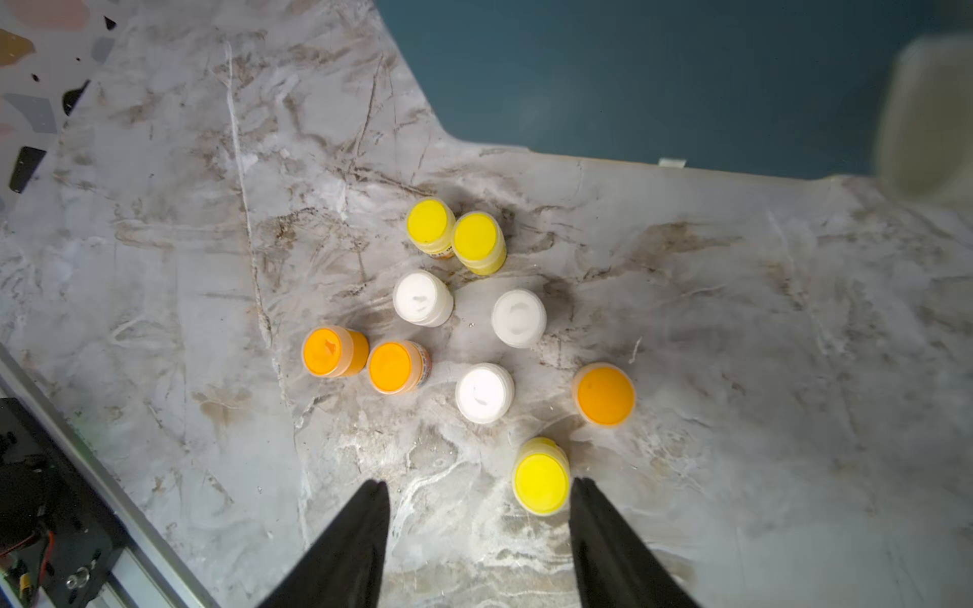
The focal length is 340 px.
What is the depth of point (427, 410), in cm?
24.5
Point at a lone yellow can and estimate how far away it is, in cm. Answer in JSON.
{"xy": [541, 477], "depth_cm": 19.1}
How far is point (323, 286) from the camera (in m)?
0.28
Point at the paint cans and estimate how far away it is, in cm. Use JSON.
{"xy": [484, 392], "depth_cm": 20.5}
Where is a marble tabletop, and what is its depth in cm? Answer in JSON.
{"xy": [789, 314], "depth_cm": 20.7}
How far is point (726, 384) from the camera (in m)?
0.21
